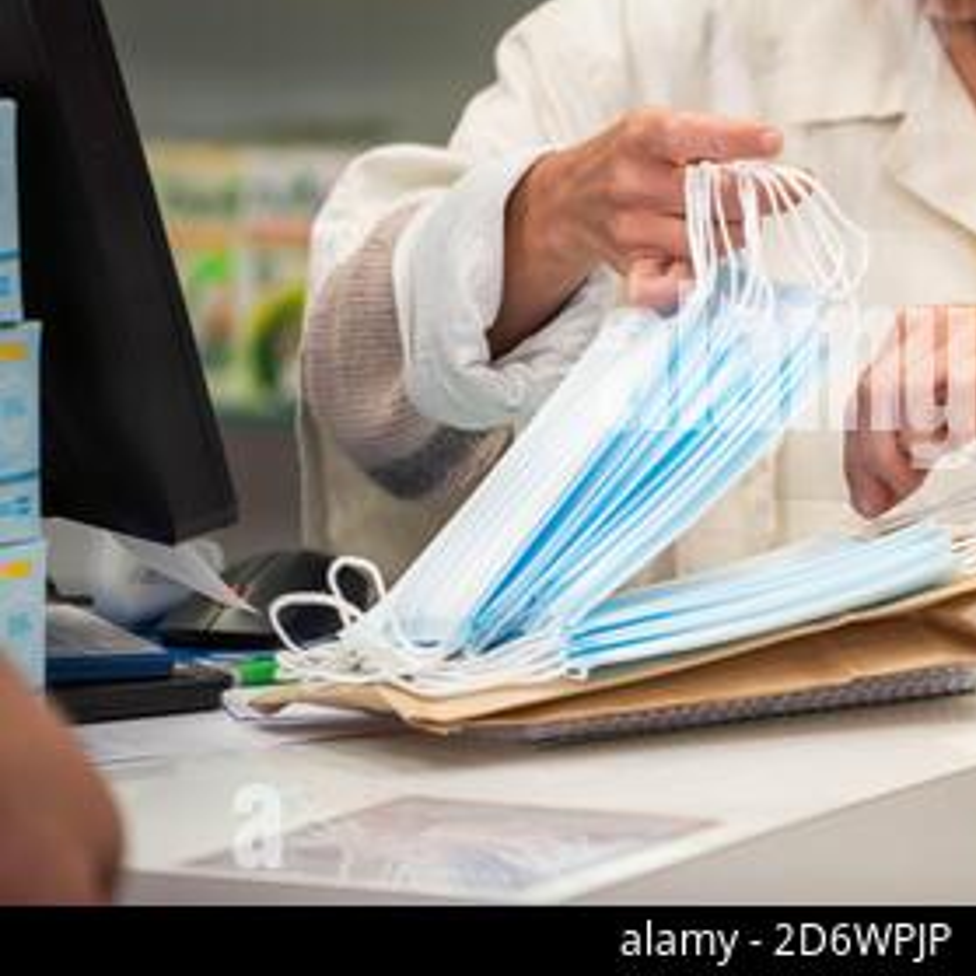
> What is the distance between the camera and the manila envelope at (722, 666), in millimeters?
1404 millimeters
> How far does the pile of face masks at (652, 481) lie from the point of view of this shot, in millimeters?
1443 millimeters
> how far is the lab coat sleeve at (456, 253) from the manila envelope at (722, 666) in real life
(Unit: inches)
16.2 inches
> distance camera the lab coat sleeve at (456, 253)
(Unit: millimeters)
1762 millimeters
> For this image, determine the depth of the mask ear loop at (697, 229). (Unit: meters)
1.537 meters
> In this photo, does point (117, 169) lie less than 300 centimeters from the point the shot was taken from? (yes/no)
Yes
